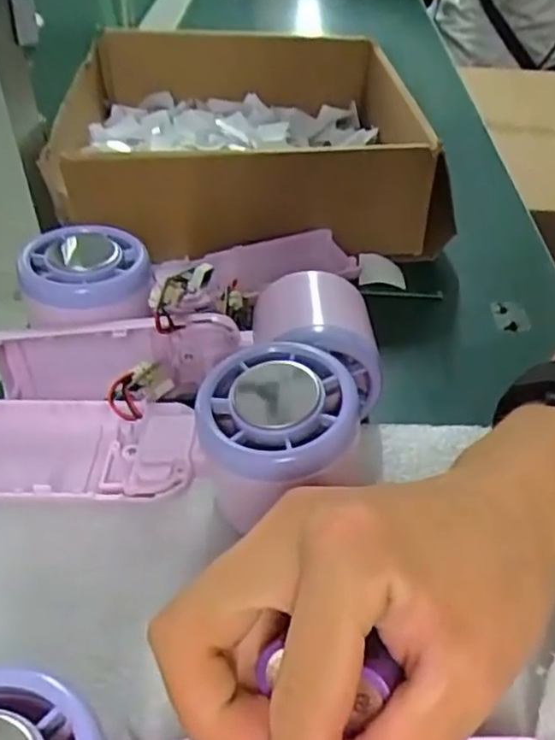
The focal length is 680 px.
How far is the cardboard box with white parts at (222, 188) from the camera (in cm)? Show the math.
Edge pixels: (38, 163), (446, 163)
Physical span ≈ 27.0 cm
Apparent span = 446 - 38 = 408 px
Distance = focal length × physical span / apparent span = 680 × 27.0 / 408 = 45.0 cm
